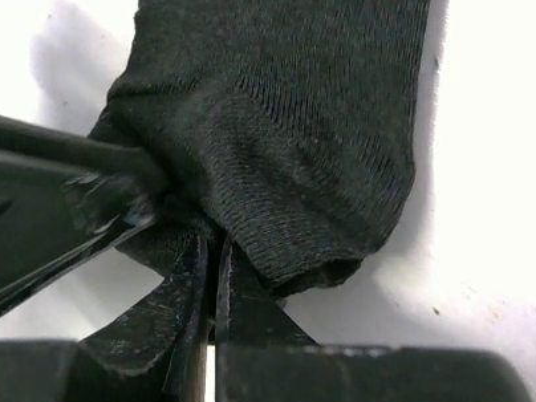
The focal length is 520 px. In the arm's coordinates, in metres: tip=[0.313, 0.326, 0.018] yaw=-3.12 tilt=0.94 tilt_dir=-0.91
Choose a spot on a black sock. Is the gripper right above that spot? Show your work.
Black sock: at (267, 85)
Where the gripper would land: (236, 244)
Gap right in the picture ≈ 0.016 m
Gap up in the picture ≈ 0.047 m
Picture right, in the arm's axes = (cos(yaw), sin(yaw)) = (cos(-3.12), sin(-3.12)) = (-1.000, -0.022)
Picture up, in the arm's axes = (-sin(yaw), cos(yaw)) = (0.022, -1.000)
Move = gap right × picture right + gap up × picture up = 0.016 × (-1.000, -0.022) + 0.047 × (0.022, -1.000) = (-0.015, -0.047) m
Goal = tip + move = (0.313, 0.326) + (-0.015, -0.047) = (0.298, 0.279) m
Distance to move = √((-0.015)² + (-0.047)²) = 0.049 m
Lined up (within 0.02 m)? 0.049 ≥ 0.02, so no
